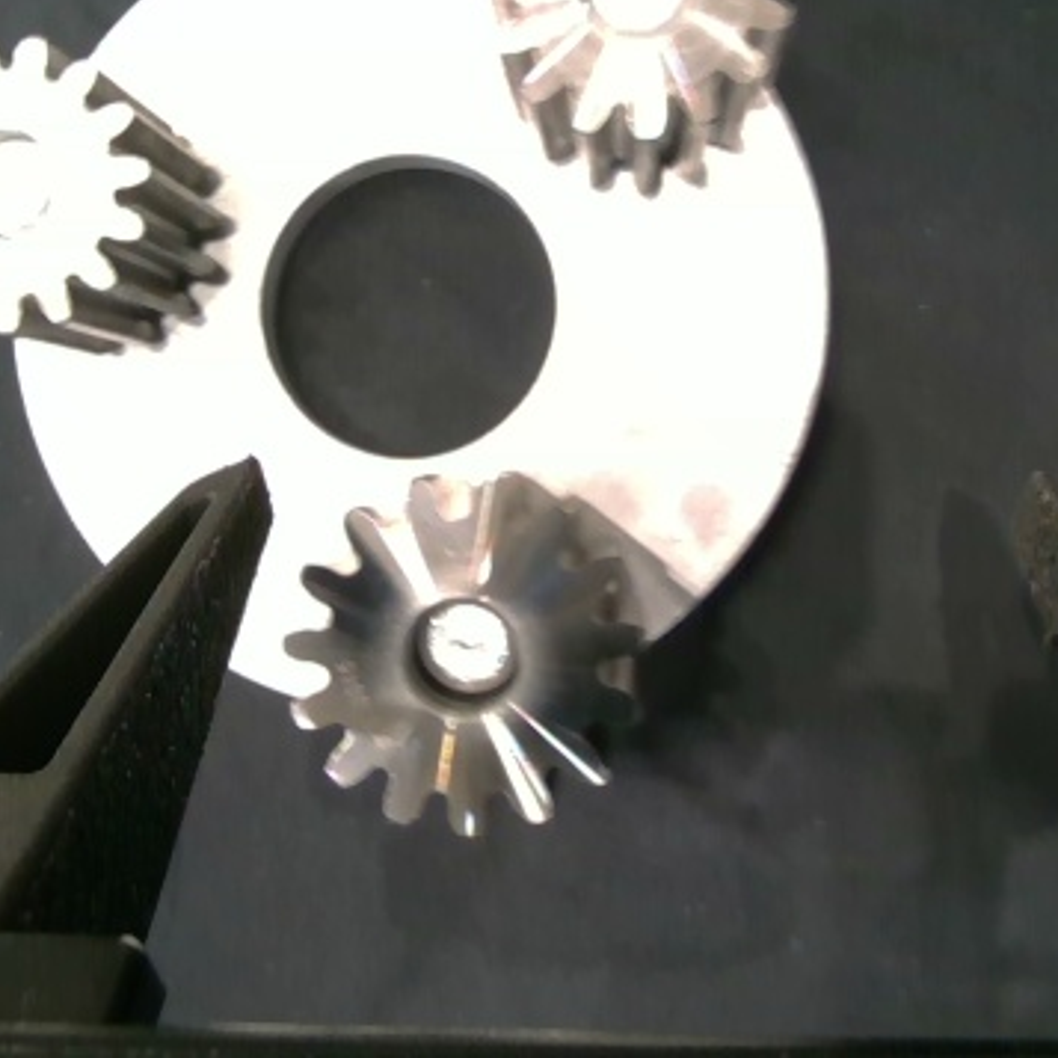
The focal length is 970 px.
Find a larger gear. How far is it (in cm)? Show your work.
Location: (466, 650)
Edges: (458, 486), (470, 835)
Apparent size = √((470 − 458)² + (835 − 486)²) = 349 px
Physical size ≈ 4.9 cm
Distance from the camera = focal length × physical size / apparent size = 970 × 4.9 / 349 = 13.6 cm
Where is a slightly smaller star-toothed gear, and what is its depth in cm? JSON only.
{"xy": [641, 66], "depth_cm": 13.8}
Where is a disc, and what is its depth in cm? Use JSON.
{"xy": [739, 318], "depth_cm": 16.3}
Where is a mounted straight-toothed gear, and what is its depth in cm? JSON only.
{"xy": [16, 194], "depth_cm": 14.0}
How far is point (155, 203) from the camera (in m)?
0.146
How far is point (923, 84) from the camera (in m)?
0.162
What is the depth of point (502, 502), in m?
0.134
